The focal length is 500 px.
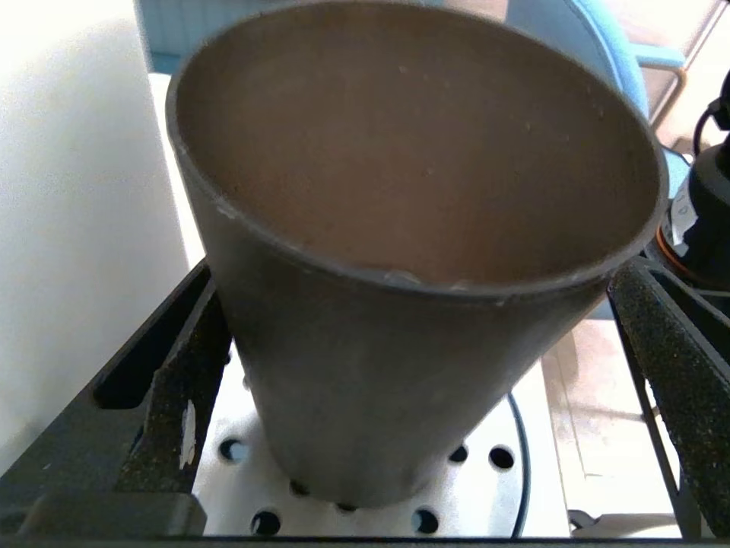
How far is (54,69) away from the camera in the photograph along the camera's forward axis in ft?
0.28

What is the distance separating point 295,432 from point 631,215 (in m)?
0.10

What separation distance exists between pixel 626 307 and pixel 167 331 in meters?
0.13

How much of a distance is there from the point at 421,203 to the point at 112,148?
0.316ft

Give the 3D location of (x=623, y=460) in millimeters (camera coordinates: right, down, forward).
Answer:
(566, 409, 1048)

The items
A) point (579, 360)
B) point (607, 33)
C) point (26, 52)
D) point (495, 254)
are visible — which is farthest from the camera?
point (579, 360)

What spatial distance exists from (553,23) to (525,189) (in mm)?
659

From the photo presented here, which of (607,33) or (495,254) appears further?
(607,33)

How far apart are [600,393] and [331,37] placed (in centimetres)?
122.6

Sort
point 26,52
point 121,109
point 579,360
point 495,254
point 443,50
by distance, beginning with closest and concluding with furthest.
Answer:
point 26,52 < point 121,109 < point 443,50 < point 495,254 < point 579,360

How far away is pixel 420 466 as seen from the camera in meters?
0.14

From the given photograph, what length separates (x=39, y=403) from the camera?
90 mm

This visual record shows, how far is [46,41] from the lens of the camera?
8.3cm

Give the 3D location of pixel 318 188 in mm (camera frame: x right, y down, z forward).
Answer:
(-15, -27, 159)

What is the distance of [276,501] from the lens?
14.6 cm

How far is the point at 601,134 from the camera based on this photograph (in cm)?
12.0

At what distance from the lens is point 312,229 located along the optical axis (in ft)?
0.55

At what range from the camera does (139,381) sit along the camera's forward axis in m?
0.12

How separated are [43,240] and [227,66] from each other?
0.06m

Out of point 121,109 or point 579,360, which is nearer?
point 121,109

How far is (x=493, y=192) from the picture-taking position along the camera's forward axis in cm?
15.5

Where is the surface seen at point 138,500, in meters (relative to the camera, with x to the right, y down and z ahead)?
(-0.039, 0.039, 0.086)

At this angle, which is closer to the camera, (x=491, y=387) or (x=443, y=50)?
(x=491, y=387)
